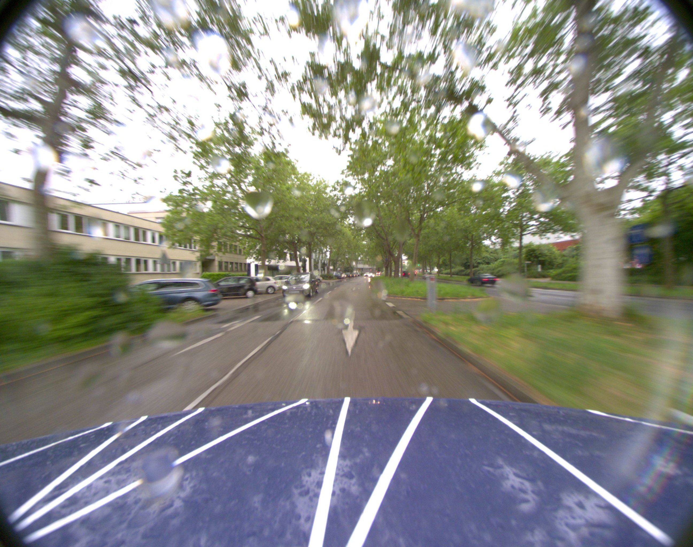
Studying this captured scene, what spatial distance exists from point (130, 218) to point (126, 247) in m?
2.65

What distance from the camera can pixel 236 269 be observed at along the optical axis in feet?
130

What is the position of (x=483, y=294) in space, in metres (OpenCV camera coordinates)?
(8.76, 1.17, 15.73)

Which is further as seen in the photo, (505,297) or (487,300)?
(505,297)

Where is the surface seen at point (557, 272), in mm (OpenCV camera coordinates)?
(25993, -488, 30254)

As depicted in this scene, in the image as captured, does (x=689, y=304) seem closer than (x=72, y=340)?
No

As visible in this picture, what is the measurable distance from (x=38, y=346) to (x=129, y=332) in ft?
5.02

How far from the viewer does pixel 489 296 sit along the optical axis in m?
15.6

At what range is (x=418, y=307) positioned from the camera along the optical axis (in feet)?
37.6

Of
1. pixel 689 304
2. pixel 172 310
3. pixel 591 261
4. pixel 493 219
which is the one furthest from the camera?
pixel 493 219

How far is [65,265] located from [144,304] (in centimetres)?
215

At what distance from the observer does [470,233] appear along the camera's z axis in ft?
125

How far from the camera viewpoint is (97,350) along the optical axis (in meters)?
5.35

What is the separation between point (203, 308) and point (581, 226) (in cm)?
1259

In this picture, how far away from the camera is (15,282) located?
532 cm

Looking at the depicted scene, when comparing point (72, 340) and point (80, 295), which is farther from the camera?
point (80, 295)

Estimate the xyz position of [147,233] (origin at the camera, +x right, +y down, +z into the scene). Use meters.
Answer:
(-19.22, -4.05, 23.33)

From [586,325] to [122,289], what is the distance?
38.2ft

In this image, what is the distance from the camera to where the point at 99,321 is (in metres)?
5.68

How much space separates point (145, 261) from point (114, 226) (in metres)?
8.01

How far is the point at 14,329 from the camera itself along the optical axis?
14.8 ft

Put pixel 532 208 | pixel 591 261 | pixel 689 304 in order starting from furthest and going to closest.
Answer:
pixel 532 208 > pixel 689 304 > pixel 591 261

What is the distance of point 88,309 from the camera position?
548 cm
